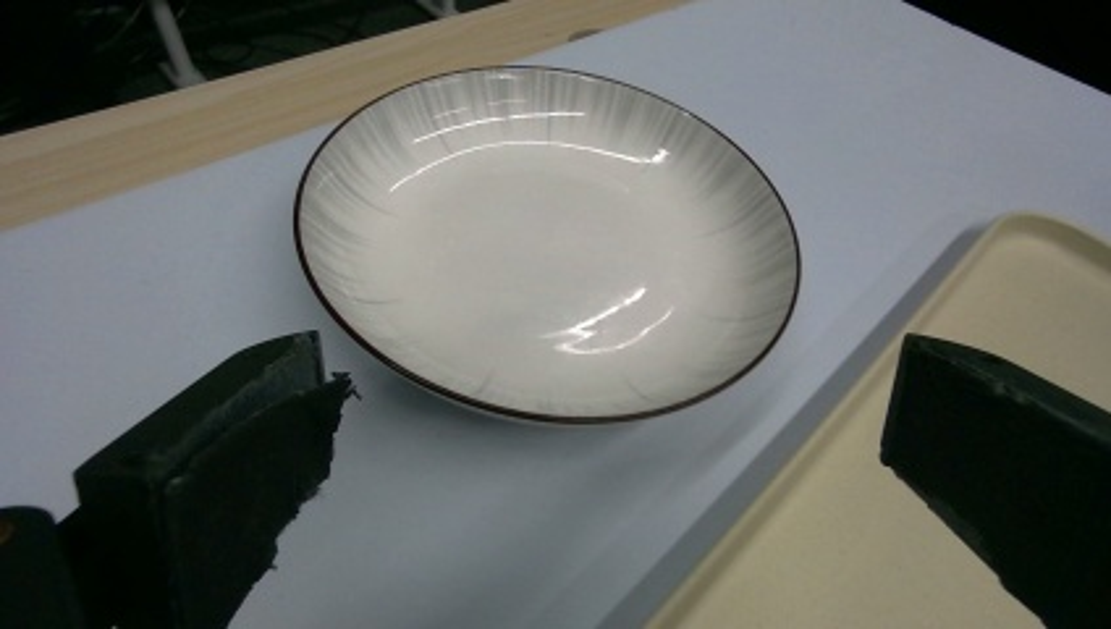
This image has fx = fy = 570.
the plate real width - 17.6 cm
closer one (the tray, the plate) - The tray
